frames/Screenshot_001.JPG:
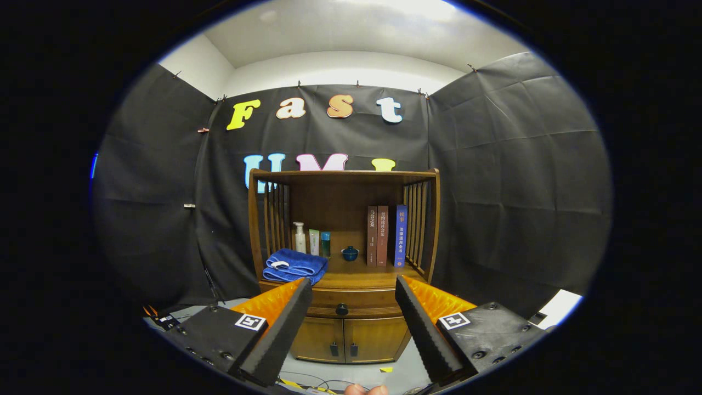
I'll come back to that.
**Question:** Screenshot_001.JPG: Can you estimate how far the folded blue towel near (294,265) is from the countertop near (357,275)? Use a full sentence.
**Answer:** The actual distance between the countertop near (357,275) and the folded blue towel near (294,265) is close to 21.5 centimetres.

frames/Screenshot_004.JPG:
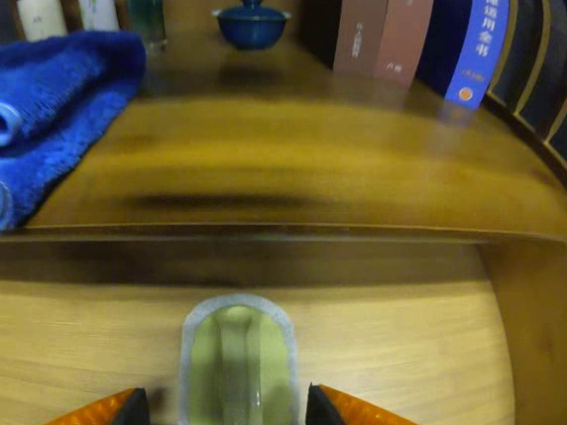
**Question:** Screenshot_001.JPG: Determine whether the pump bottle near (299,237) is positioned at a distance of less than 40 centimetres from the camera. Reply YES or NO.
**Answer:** NO.

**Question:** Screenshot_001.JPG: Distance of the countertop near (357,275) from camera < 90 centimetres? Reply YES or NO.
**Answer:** YES.

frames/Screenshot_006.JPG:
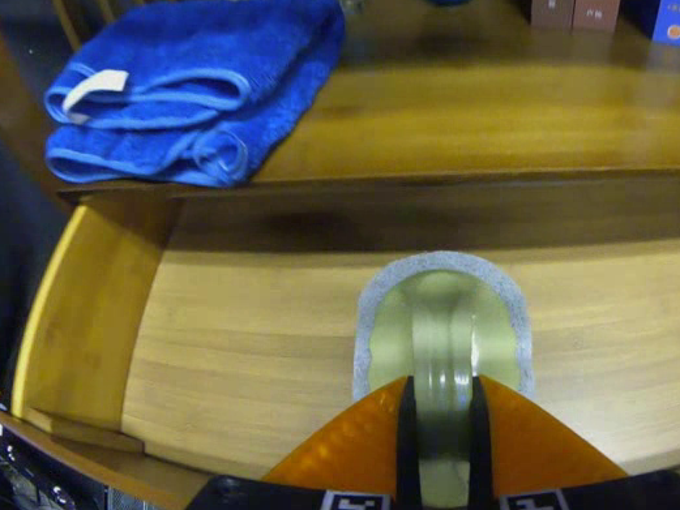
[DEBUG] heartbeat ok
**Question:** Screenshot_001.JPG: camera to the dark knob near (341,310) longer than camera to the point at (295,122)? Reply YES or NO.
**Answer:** NO.

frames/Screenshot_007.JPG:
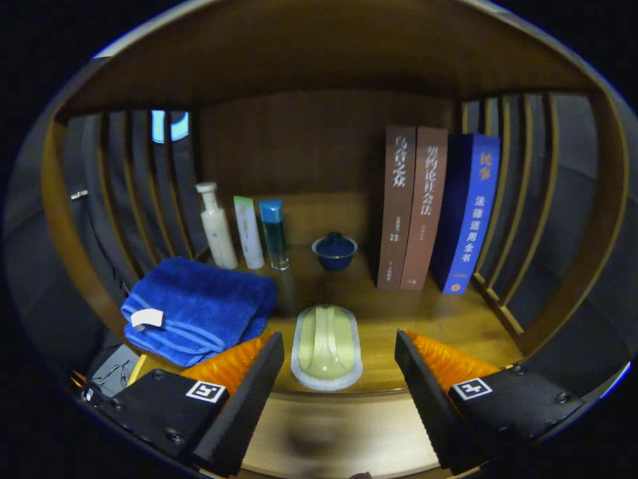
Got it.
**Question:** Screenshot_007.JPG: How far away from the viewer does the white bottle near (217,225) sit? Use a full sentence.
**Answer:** The white bottle near (217,225) has a depth from the camera of 36.7 centimetres.

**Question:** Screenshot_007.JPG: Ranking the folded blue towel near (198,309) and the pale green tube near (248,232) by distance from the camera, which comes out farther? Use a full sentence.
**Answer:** Of the folded blue towel near (198,309) and the pale green tube near (248,232), the one sitting further away is the pale green tube.

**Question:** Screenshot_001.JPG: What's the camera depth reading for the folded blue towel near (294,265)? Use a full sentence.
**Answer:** The folded blue towel near (294,265) has a depth from the camera of 51.8 centimetres.

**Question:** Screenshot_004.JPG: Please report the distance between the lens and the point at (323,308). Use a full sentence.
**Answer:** Measured from the camera, the point at (323,308) is 23.1 centimetres away.

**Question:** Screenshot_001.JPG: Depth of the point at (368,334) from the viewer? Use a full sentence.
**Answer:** The depth at the point at (368,334) is 46.0 centimetres.

